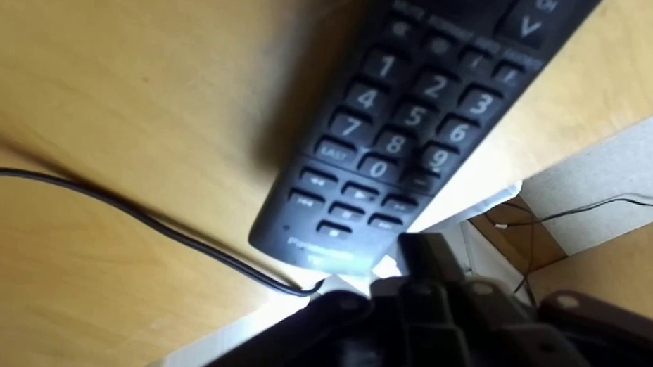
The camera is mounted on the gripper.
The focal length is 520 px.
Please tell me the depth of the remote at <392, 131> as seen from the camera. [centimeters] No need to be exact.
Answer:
14 cm
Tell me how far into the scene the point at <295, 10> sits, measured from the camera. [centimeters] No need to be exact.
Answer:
15 cm
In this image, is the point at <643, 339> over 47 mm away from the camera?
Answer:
yes
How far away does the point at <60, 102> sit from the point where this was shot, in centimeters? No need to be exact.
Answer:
17 cm
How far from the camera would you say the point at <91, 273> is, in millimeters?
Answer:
231 mm
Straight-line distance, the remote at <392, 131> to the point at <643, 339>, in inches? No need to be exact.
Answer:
3 in
